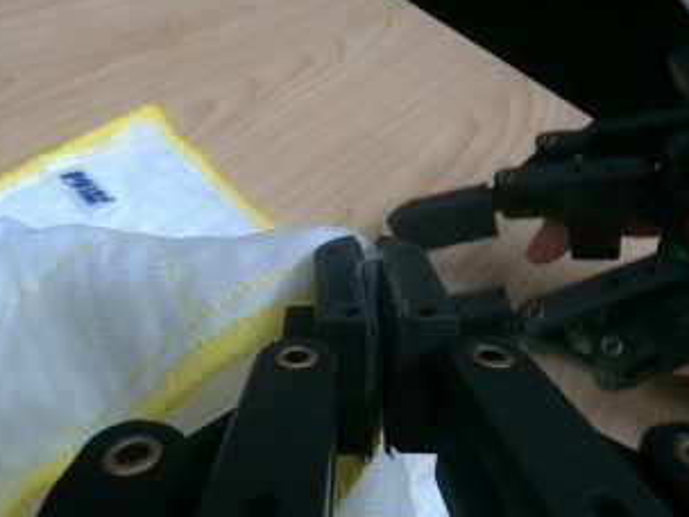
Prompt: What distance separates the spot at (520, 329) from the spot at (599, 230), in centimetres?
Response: 6.7 centimetres

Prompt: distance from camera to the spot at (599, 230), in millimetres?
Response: 196 millimetres

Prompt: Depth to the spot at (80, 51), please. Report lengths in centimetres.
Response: 24.8 centimetres

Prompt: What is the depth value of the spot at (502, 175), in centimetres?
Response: 19.2 centimetres

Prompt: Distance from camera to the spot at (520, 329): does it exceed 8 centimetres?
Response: Yes

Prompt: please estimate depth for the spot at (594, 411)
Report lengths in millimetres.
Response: 207 millimetres

